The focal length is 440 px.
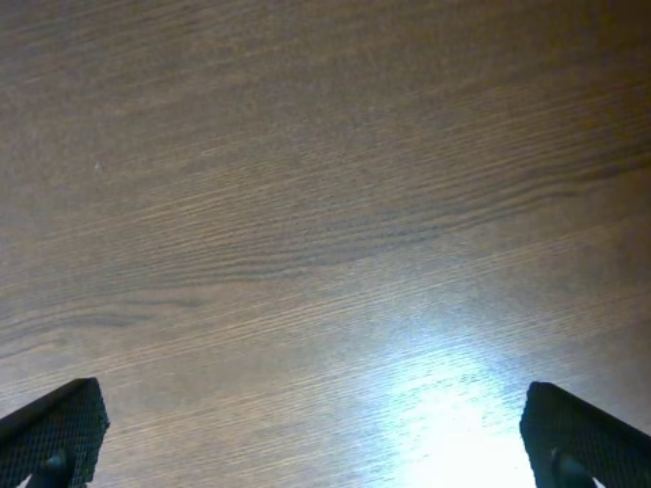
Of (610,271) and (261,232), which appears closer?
(261,232)

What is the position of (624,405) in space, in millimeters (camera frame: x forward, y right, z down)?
(326, 218, 118)

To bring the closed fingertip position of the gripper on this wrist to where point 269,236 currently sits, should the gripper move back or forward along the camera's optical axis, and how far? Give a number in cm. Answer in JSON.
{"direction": "forward", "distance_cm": 19.9}

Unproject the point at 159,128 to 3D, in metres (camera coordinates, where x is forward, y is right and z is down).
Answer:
(0.282, -0.108, -0.076)

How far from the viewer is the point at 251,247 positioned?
11.58 inches

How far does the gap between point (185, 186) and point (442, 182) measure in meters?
0.17

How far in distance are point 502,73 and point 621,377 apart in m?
0.23

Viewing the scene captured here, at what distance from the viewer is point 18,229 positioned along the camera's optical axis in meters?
0.28

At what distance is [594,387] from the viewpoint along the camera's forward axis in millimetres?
323

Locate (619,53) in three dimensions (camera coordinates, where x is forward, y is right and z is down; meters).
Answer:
(0.301, 0.198, -0.129)

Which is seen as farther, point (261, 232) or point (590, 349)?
point (590, 349)

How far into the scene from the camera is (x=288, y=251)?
0.30 meters

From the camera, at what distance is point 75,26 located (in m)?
0.27

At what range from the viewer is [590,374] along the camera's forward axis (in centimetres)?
32.2

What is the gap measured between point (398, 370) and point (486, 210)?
0.414 feet

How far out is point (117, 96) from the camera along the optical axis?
278mm

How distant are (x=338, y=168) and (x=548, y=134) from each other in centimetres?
14.5

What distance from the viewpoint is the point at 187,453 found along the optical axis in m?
0.30

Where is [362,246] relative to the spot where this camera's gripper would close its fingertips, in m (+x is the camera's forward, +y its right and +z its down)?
(0.205, 0.029, -0.033)

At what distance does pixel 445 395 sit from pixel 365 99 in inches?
8.34

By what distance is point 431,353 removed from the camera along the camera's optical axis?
310 mm

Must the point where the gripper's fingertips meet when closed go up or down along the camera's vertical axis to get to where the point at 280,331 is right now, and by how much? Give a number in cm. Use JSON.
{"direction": "down", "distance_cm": 2.5}

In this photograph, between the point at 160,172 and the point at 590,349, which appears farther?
the point at 590,349

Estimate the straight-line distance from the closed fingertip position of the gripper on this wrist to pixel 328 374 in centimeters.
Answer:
21.9

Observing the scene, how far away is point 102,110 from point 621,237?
1.191ft
